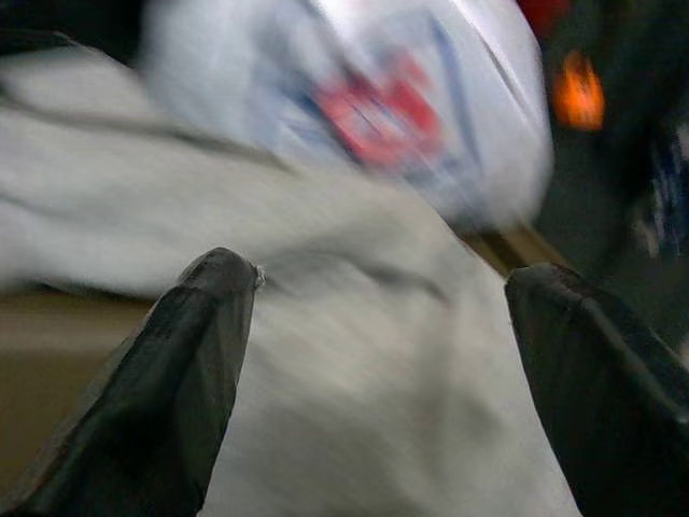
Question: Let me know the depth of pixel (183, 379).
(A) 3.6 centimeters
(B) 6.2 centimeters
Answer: B

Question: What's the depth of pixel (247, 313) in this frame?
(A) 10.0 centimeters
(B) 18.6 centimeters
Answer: A

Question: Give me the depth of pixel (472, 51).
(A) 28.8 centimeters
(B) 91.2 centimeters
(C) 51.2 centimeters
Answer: A

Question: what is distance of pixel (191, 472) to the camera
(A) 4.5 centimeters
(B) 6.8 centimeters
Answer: B

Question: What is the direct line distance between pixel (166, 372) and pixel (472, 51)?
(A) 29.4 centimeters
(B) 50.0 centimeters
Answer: A

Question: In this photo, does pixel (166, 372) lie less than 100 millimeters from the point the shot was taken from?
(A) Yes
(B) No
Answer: A

